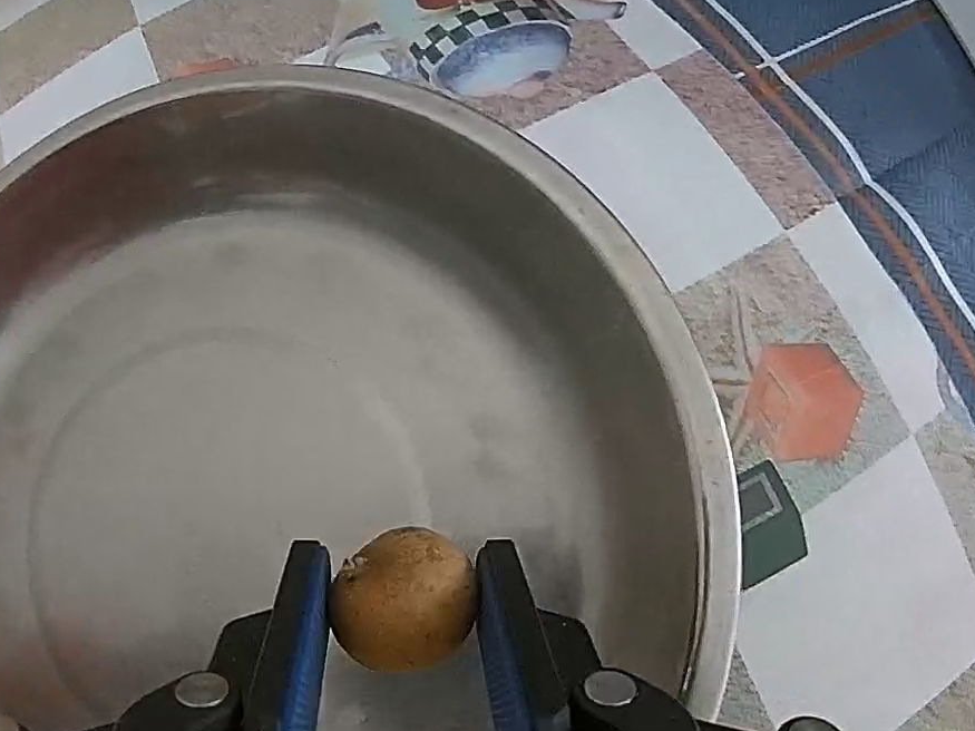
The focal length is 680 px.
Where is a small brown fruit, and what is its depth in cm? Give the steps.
Pixel: (407, 593)
Edges: (402, 527), (402, 670)
Span in the image = 670 - 527 = 143 px
Actual span ≈ 2.5 cm
Distance = focal length · actual span / span in the image = 680 · 2.5 / 143 = 11.9 cm
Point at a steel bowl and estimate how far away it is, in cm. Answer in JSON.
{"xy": [245, 311], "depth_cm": 17.7}
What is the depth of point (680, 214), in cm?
16.1
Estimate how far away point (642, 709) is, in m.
0.071
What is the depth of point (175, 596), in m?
0.160
